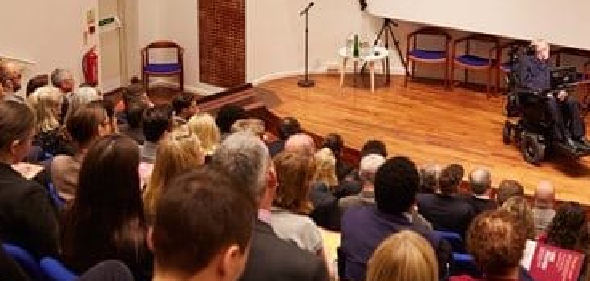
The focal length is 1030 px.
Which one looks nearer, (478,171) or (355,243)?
(355,243)

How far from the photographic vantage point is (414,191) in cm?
416

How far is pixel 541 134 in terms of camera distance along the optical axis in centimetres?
883

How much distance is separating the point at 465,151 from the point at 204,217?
744 centimetres

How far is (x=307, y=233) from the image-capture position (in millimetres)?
3550

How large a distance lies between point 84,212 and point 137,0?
27.9ft

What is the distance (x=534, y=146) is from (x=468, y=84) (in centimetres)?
261

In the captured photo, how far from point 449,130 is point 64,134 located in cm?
489

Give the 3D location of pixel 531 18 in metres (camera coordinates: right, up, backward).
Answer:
(2.38, 1.23, -10.31)

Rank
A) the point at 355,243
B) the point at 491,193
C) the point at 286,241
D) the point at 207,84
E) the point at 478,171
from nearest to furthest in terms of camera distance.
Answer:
the point at 286,241 < the point at 355,243 < the point at 478,171 < the point at 491,193 < the point at 207,84

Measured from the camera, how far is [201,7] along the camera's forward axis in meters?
11.3

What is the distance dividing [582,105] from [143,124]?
20.3 feet

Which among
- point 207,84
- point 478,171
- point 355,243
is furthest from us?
point 207,84

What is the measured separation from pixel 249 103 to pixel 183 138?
6.96 metres

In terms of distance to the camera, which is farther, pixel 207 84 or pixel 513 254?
pixel 207 84

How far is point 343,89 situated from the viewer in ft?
36.5

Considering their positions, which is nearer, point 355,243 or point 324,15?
point 355,243

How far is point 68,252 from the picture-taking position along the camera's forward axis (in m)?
3.17

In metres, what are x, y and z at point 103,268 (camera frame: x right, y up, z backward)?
(-0.49, -0.33, -2.65)

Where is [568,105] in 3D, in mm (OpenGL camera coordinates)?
(2317, 299, -8684)

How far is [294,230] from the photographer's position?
3545 millimetres

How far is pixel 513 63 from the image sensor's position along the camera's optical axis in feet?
30.9

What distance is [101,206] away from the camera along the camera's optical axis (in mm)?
3137
